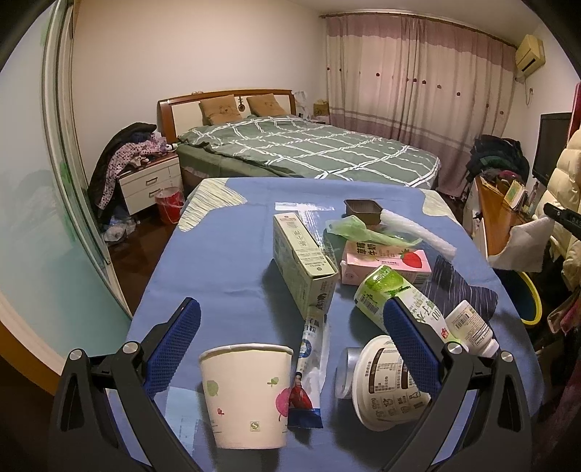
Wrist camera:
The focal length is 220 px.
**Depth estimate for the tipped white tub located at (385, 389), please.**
About 12.9 centimeters.

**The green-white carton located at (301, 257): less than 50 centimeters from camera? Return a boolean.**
True

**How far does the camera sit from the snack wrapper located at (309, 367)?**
About 18.1 centimeters.

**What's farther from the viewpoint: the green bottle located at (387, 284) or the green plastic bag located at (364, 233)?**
The green plastic bag.

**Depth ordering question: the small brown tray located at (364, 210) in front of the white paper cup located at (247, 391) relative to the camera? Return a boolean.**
False

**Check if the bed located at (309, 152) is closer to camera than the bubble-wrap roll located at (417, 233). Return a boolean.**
False

